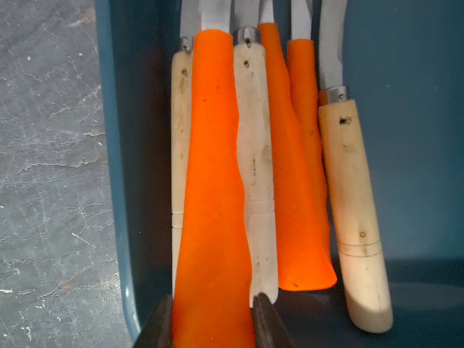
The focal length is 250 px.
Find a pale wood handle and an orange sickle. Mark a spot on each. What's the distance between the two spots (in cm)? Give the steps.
Pale wood handle: pixel (343, 145), depth ≈ 14.1 cm
Orange sickle: pixel (301, 53), depth ≈ 14.8 cm
Offset across the image ≈ 5.5 cm
Depth offset = 14.8 - 14.1 = 0.7 cm
Total distance = √(offset across the image² + depth offset²) = √(5.5² + 0.7²) = 5.5 cm
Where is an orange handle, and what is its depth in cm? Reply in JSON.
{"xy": [212, 328], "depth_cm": 7.6}
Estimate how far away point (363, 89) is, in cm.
15.7
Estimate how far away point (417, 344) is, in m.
0.136
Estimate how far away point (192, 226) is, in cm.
8.5
